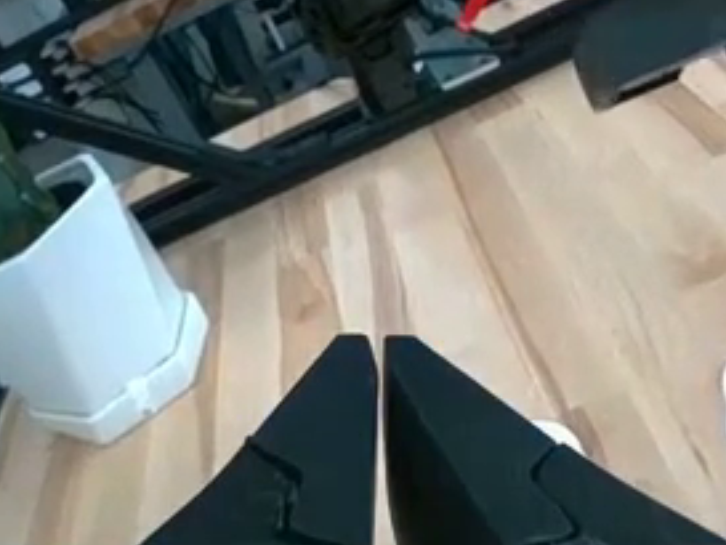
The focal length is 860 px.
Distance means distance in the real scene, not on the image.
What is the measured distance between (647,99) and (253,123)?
0.398 metres

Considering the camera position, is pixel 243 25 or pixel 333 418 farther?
pixel 243 25

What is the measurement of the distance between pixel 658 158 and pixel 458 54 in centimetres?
23.2

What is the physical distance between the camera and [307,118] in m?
0.798

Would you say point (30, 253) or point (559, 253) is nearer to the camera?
point (30, 253)

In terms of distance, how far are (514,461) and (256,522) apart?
0.92 inches

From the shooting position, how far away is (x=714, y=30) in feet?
0.705

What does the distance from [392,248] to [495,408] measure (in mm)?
502

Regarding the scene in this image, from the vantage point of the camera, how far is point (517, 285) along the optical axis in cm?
50.0

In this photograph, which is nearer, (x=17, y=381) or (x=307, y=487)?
(x=307, y=487)

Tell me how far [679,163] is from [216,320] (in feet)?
1.043

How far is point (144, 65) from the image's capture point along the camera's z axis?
1.714 m

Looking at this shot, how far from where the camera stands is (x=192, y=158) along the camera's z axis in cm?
70.5

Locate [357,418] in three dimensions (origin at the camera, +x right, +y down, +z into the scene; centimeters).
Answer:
(-0.1, 1.4, 8.2)

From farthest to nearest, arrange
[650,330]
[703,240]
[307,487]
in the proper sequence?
[703,240]
[650,330]
[307,487]

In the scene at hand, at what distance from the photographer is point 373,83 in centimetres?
69.7

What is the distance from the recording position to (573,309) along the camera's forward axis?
0.465 m

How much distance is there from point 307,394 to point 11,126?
647 millimetres

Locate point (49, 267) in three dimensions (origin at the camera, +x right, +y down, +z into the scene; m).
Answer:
(-0.177, -0.003, 0.478)

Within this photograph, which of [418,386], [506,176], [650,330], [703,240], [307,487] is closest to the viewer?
[307,487]

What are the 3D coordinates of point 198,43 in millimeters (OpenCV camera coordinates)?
(-342, -472, 1753)

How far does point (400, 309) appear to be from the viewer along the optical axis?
52.9 centimetres

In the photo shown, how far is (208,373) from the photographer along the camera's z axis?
0.561 m
